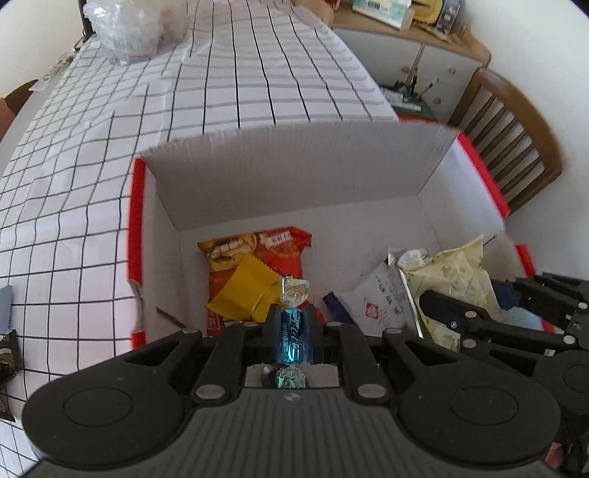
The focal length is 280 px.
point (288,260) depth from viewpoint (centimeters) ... 22
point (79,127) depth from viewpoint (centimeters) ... 32
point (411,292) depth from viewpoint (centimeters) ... 18
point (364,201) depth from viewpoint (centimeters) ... 29
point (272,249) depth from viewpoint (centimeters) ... 22
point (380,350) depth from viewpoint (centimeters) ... 9
